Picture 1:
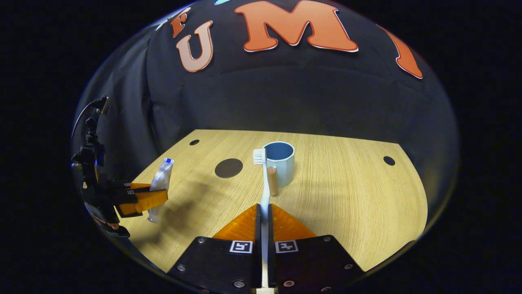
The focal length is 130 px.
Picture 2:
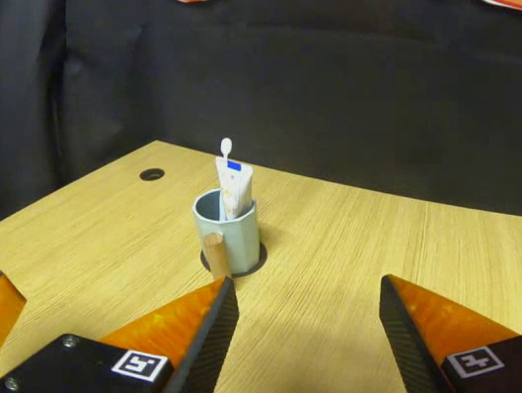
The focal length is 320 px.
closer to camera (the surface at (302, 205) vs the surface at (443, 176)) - the surface at (443, 176)
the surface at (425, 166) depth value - 0.415 m
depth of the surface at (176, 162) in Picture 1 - 0.483 m
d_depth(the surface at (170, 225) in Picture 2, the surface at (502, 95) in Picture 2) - 0.266 m
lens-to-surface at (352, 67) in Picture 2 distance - 0.366 m
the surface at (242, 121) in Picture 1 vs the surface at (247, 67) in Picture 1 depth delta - 0.216 m
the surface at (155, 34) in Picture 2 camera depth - 0.507 m
